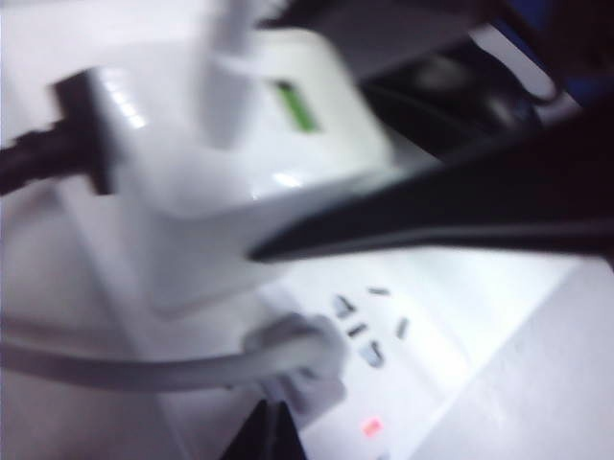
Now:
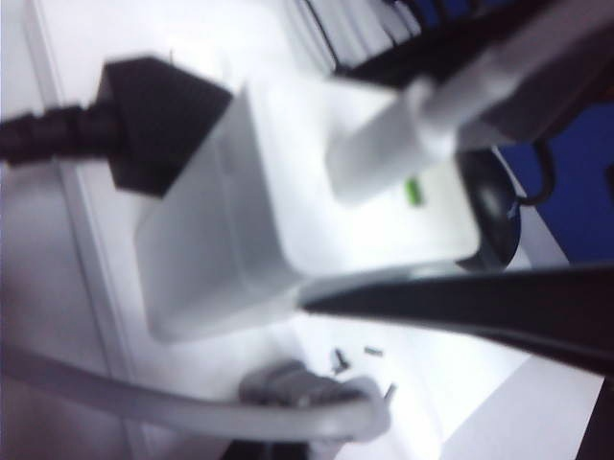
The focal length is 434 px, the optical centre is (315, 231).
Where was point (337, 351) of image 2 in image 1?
[340, 297]
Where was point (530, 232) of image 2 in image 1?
hidden
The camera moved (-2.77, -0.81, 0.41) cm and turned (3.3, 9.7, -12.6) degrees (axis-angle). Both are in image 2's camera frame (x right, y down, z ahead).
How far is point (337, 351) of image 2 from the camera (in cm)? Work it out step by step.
Same point in image 1: (340, 297)
Lens distortion: small
Without the rotation = (340, 297) rotated by (-3.3, -9.7, 12.6) degrees = (249, 319)
Shift in x = 249 − 337 = -88 px
Pixels from centre = 249 − 315 = -66 px
Depth = (focal length × move right − pixels from centre × move ahead) / shift = (434 × (-2.77) − (-66) × 0.41) / (-88) = (-1202.18 − (-27.06)) / (-88) = -1175.12 / (-88) = 13.4 cm
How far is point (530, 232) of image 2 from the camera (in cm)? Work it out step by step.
Same point in image 1: hidden, so can't triangulate
Estimated depth ≈ 41.5 cm
